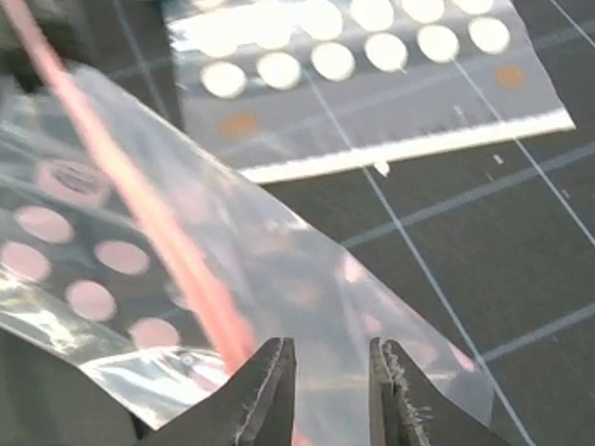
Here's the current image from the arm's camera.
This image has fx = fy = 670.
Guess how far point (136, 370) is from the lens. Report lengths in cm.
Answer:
~38 centimetres
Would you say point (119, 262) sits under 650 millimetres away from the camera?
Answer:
yes
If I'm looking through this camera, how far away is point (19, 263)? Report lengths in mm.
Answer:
~427 millimetres
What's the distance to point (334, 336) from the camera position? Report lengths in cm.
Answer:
~38 centimetres
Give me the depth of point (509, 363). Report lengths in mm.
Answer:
~369 millimetres
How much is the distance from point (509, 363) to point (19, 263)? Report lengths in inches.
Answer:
~12 inches
